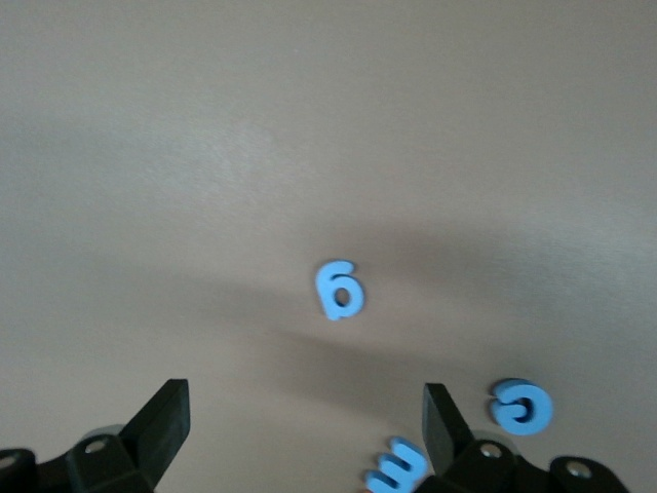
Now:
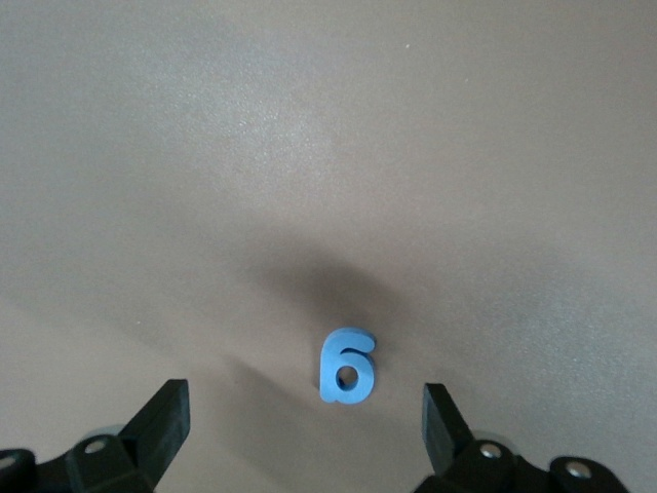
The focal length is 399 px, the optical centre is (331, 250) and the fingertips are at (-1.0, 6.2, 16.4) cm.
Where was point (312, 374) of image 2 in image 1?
[313, 302]
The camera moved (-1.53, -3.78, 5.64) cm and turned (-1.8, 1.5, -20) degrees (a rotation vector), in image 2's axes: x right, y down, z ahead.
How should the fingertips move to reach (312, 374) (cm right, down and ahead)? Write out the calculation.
Same point in image 1: (313, 302)
Lens distortion: small
With the camera's turn undone = (313, 302) rotated by (1.8, -1.5, 20) degrees = (288, 279)
Shift in y = 279 - 374 = -95 px
Pixels from centre = 279 - 250 = 29 px
Depth = (focal length * move down - pixels from centre * move ahead) / shift = (399 * (-3.78) - 29 * 5.64) / (-95) = (-1508.22 - 163.56) / (-95) = -1671.78 / (-95) = 17.6 cm
Right of the camera = (x - centre x) * depth / focal length = (312 - 331) * 17.6 / 399 = -0.8 cm
Down from the camera = (y - centre y) * depth / focal length = (374 - 250) * 17.6 / 399 = 5.5 cm
Offset = (right, down, depth) - fingertips = (-0.8, 5.5, 17.6) - (-1.0, 6.2, 16.4) = (0.2, -0.7, 1.2) cm
Between the fingers? maybe
